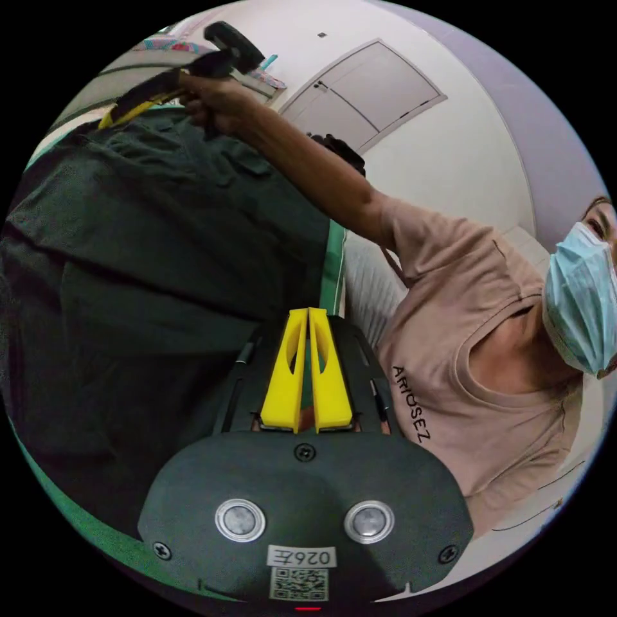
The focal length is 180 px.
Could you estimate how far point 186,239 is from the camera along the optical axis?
0.453 feet

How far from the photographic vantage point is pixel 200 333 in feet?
0.40

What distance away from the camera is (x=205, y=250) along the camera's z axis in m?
0.15

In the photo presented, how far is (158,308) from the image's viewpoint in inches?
4.10

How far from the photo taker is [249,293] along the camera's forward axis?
6.68 inches

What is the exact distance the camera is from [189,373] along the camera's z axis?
0.345 feet

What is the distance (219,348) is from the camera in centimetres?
12.7

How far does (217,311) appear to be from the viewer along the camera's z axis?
140 millimetres

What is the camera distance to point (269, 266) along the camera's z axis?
8.02 inches
